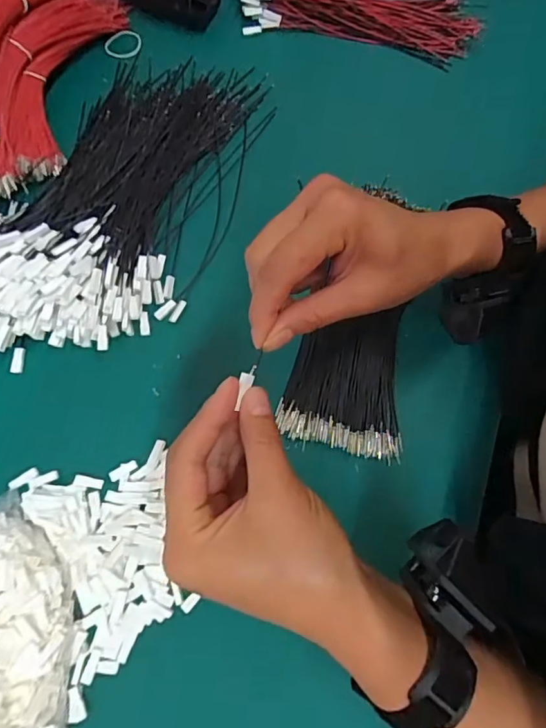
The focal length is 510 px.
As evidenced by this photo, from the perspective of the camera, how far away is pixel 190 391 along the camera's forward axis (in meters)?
0.43

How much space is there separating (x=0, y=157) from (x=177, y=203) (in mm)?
146

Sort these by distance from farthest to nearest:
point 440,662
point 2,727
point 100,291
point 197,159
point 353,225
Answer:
1. point 197,159
2. point 100,291
3. point 2,727
4. point 440,662
5. point 353,225

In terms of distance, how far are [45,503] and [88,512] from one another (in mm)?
30

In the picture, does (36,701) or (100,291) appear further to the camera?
(100,291)

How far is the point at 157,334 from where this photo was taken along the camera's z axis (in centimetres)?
43.7

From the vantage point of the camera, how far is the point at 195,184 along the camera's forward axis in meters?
0.46

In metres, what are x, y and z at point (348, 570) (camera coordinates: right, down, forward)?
(0.037, 0.092, 0.244)

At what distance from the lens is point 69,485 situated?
1.347ft

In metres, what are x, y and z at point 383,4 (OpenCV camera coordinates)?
(0.119, -0.393, 0.494)

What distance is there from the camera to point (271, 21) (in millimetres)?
502

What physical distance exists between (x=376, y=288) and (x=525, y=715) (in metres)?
0.24

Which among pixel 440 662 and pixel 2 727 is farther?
pixel 2 727

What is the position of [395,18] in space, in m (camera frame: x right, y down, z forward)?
(0.131, -0.375, 0.492)

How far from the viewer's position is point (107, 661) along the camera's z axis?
1.263 ft

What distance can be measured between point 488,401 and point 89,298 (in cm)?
32.6

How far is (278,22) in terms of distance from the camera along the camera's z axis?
1.650 ft

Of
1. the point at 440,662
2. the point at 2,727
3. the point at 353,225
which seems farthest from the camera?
the point at 2,727

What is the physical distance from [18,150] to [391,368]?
370 millimetres

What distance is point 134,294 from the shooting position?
42.6cm

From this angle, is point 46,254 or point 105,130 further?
point 105,130

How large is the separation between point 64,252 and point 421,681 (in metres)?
0.37

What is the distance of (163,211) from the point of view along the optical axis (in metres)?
0.45
